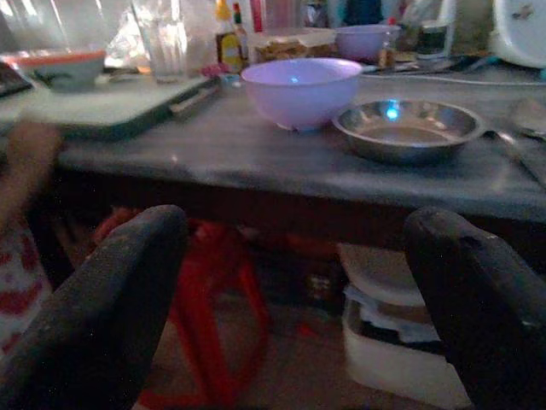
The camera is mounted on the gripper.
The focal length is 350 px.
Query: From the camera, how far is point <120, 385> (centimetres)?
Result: roughly 6.4 cm
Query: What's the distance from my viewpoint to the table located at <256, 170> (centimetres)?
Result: roughly 32.6 cm
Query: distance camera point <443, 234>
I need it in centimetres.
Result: roughly 8.4 cm
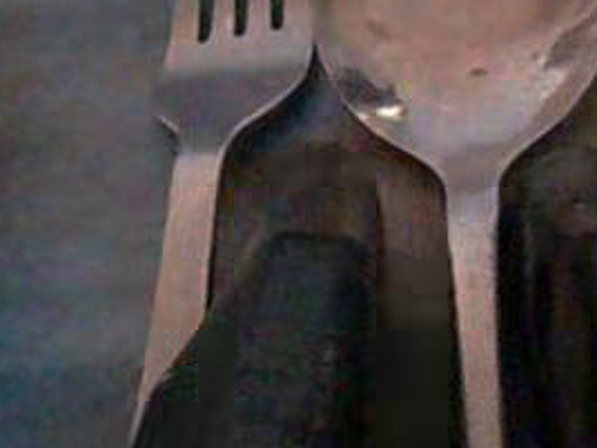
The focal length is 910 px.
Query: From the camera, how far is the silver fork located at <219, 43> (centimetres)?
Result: roughly 12.5 cm
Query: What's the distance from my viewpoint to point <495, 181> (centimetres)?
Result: roughly 10.9 cm
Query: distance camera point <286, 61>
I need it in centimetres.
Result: roughly 12.0 cm
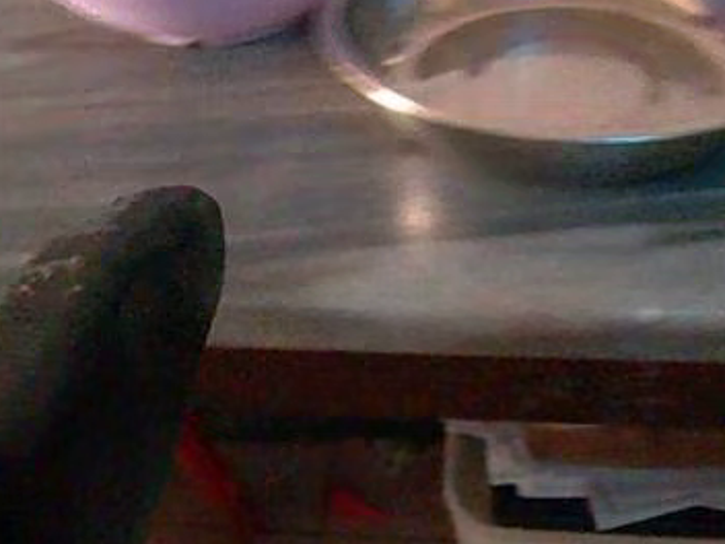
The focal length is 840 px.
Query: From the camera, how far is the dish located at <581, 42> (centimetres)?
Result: roughly 26.0 cm
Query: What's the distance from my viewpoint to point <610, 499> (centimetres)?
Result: roughly 63.9 cm
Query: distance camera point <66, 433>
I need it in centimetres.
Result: roughly 6.7 cm
